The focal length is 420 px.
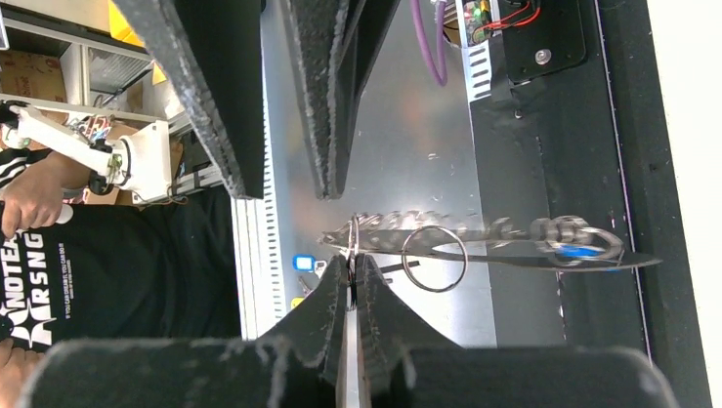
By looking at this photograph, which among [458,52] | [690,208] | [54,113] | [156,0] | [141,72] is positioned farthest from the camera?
[141,72]

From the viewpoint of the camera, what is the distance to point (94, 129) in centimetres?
222.6

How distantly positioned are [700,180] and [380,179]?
12.20 inches

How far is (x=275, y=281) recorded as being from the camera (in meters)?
0.66

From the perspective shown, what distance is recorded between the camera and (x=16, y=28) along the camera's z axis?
6.721 ft

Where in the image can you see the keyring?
(352, 234)

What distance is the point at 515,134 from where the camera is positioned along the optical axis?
414 mm

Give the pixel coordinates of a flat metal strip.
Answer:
(529,259)

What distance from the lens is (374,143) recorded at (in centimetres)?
52.9

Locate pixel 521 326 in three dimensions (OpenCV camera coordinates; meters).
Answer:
(0.157, 0.120, 0.411)

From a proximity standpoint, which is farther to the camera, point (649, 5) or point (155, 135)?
point (155, 135)

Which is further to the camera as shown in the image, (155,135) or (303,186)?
(155,135)

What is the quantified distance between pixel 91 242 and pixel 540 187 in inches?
35.47

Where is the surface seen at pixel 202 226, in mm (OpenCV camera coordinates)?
(-345, 50, 914)

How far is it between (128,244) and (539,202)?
2.851ft

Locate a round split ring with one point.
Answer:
[434, 259]

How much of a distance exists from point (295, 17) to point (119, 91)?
128.62 inches

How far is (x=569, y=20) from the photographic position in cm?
37.9

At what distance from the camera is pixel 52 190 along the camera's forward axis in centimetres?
84.1

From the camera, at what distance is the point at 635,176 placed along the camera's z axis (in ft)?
1.15
